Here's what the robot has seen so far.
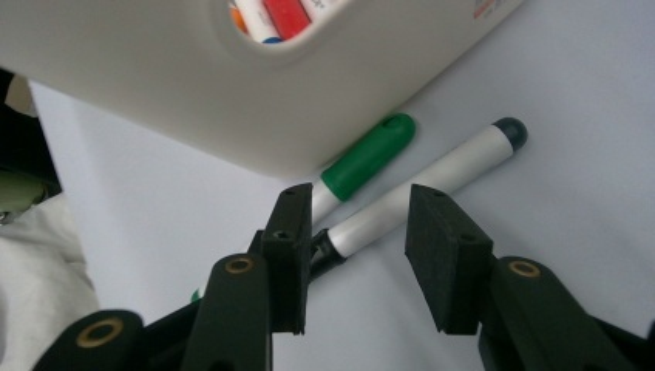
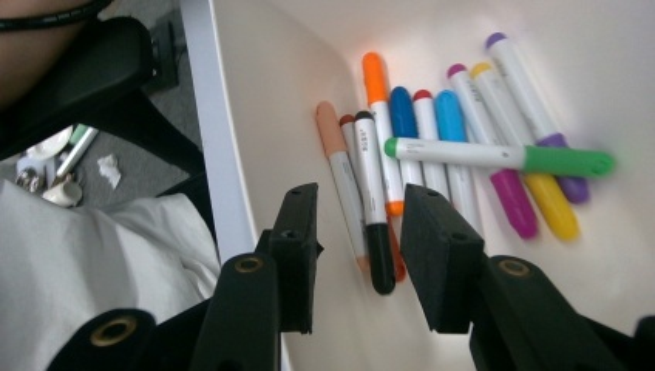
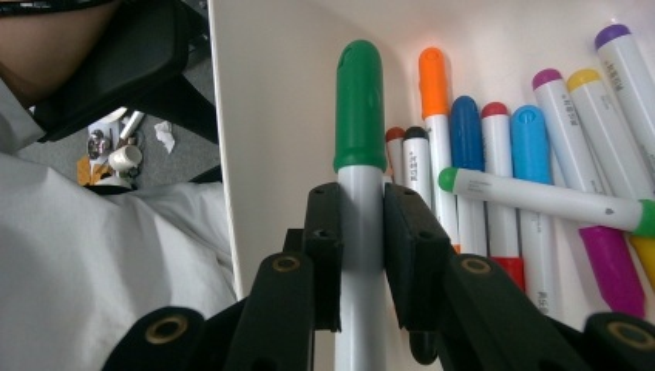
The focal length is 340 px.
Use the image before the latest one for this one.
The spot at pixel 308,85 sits 24.4 cm from the camera.
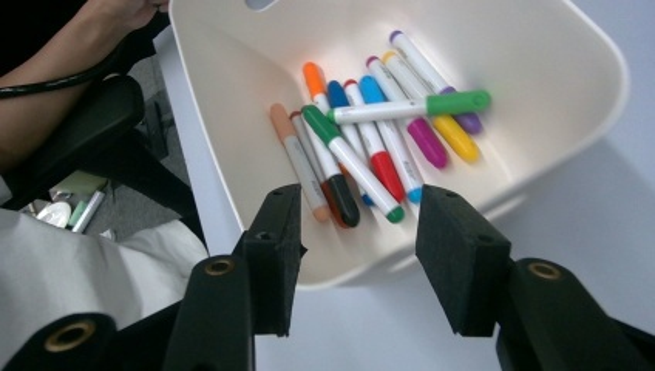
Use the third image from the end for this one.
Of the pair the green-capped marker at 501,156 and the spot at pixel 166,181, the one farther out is the spot at pixel 166,181.
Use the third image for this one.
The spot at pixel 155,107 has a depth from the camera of 42.2 cm.
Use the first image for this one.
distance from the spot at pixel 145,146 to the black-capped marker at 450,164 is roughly 18.1 cm
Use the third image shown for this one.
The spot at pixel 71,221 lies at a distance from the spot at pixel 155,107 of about 16.5 cm.
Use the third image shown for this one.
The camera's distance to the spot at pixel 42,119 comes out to 37.6 cm.
